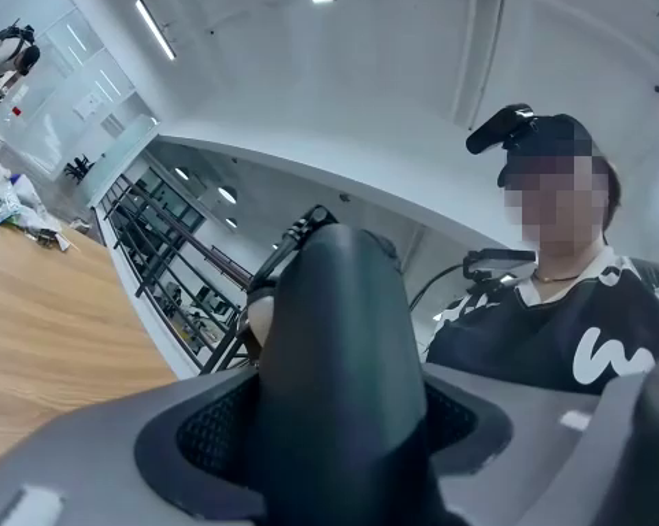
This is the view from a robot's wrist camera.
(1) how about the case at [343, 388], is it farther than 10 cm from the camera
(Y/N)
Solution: N
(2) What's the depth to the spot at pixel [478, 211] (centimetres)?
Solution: The depth is 143.2 cm.
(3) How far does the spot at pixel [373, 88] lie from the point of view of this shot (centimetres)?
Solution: Approximately 207.5 cm.
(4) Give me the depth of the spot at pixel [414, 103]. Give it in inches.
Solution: Its depth is about 76.1 in.
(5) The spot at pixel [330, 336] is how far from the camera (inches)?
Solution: It's about 3.4 in away.
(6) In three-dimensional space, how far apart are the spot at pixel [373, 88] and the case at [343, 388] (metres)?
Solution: ~3.021 m
